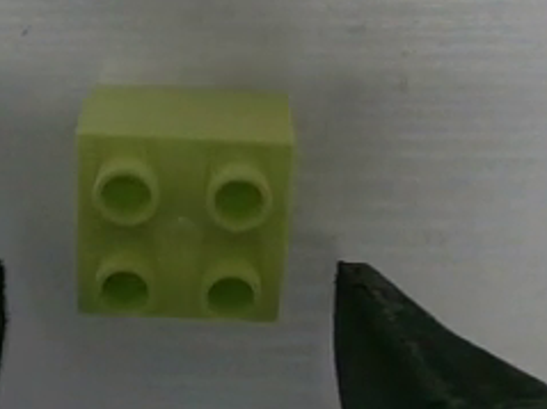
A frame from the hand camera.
### I need to know whether the lime brick at pixel 184,204 is narrow enough for fingers that open to 2 inches. Is it?
A. Yes B. No
A.

### Which horizontal direction should the lime brick at pixel 184,204 be moved so that it is in the centre of the image, not off to one side?
A. left B. right
B.

